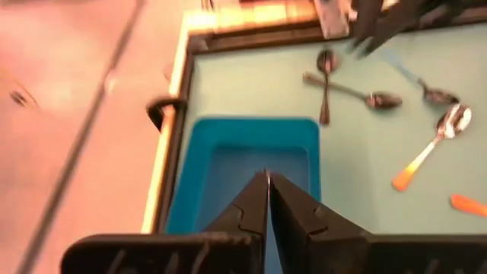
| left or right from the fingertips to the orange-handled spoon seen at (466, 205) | right |
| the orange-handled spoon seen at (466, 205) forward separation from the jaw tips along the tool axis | 17 cm |
